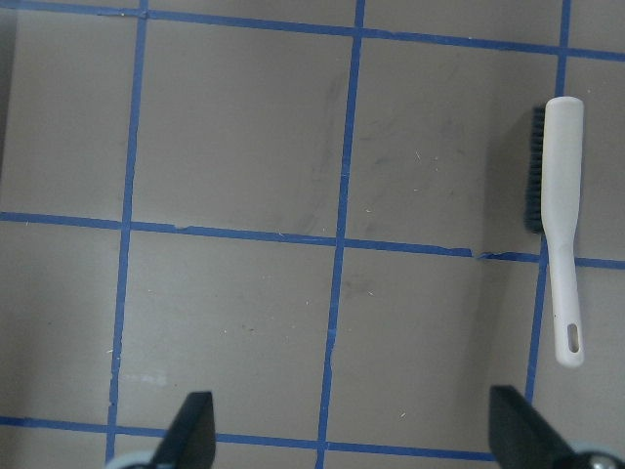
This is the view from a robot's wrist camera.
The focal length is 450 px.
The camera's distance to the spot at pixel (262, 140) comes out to 20.1 inches.
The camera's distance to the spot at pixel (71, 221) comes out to 20.1 inches.
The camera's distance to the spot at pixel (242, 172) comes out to 20.2 inches.
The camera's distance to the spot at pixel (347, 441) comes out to 20.8 inches.
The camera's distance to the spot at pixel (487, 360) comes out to 20.8 inches.
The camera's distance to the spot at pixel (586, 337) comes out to 20.8 inches.
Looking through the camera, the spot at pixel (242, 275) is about 20.4 inches away.
